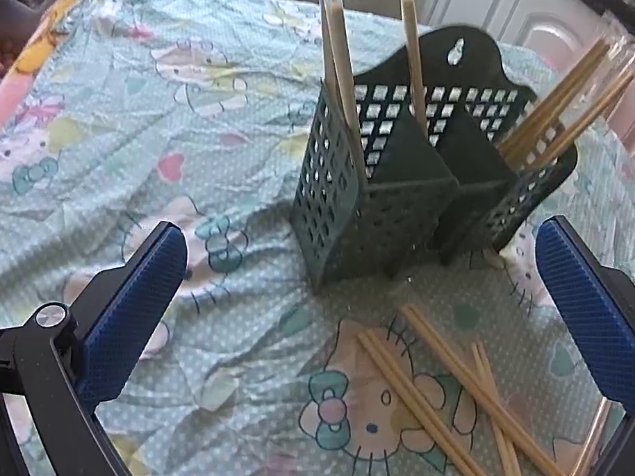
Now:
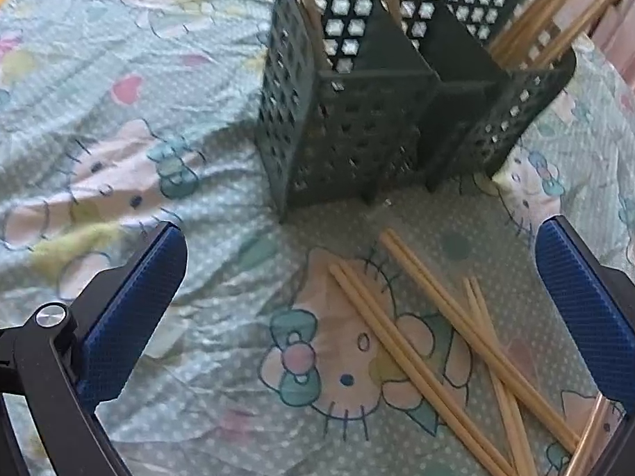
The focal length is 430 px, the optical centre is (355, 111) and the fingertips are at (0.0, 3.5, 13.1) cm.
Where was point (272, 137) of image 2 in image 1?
[309, 222]
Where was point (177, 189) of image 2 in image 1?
[224, 264]
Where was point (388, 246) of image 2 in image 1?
[408, 316]
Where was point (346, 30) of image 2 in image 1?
[376, 130]
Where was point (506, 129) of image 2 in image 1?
[513, 212]
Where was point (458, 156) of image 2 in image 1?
[470, 235]
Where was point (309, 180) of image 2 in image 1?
[341, 261]
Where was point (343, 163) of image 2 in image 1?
[372, 248]
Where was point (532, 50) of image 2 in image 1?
[539, 144]
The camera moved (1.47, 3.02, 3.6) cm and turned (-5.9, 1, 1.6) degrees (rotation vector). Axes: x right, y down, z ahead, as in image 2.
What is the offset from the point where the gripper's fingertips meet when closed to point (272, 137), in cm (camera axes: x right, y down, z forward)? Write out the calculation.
Match in image 1: (309, 222)
Lens distortion: too large to triangulate
Depth by eye ~ 23.9 cm
Right of the camera = (x - centre x) * depth / focal length = (272 - 355) * 23.9 / 430 = -4.6 cm
Down from the camera = (y - centre y) * depth / focal length = (137 - 111) * 23.9 / 430 = 1.4 cm
Offset = (right, down, depth) - fingertips = (-4.6, 1.4, 23.9) - (0.0, 3.5, 13.1) = (-4.6, -2.1, 10.8) cm
Between the fingers? no
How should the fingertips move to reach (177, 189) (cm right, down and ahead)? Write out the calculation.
Match in image 1: (224, 264)
Lens distortion: large, but it mostly cancels out here
Without the rotation = (224, 264) rotated by (5.9, -1, -1.6) degrees = (224, 220)
Parallax in x = 224 - 177 = 47 px
Pixels from centre = 224 - 355 = -131 px
Depth = (focal length * move right - pixels from centre * move ahead) / parallax = (430 * 1.47 - (-131) * 3.6) / 47 = (632.1 - (-471.6)) / 47 = 1103.7 / 47 = 23.5 cm
Right of the camera ~ -10.4 cm
Down from the camera ~ 4.6 cm
Offset = (right, down, depth) - fingertips = (-10.4, 4.6, 23.5) - (0.0, 3.5, 13.1) = (-10.4, 1.1, 10.4) cm
Between the fingers? no
